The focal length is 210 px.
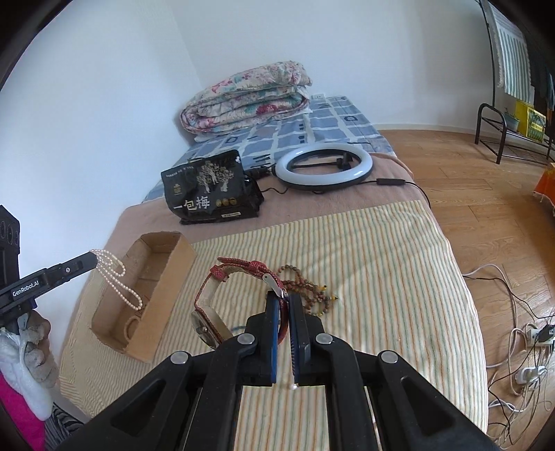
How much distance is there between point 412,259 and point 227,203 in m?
0.374

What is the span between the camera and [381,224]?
0.352 metres

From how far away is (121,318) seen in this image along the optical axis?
0.352 meters

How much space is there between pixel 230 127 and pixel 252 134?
232mm

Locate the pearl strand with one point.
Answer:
(116, 280)

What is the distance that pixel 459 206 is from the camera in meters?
0.722

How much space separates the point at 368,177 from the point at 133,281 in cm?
61.2

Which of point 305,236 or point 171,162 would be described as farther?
point 171,162

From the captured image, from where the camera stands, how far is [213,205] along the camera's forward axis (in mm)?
466

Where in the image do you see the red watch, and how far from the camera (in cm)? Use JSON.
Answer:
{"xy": [222, 298], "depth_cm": 34.0}

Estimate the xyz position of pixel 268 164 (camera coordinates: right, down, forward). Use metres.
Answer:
(-0.036, -0.251, 0.667)

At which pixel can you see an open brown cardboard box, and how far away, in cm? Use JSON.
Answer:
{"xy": [167, 287], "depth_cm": 33.4}

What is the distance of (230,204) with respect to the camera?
0.448m

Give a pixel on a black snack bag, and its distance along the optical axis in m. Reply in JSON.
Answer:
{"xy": [211, 190], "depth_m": 0.454}

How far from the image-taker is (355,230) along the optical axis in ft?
1.188

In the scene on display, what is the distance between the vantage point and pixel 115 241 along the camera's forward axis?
1.944ft

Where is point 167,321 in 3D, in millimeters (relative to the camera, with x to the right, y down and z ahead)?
(-202, 144, 328)

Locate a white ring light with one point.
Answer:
[325,166]

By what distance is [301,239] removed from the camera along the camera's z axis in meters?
0.383

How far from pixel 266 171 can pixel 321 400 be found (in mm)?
543

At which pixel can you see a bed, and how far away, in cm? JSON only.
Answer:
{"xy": [399, 263], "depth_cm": 29.3}

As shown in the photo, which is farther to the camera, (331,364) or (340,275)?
(340,275)

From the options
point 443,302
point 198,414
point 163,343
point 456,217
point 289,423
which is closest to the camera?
point 198,414
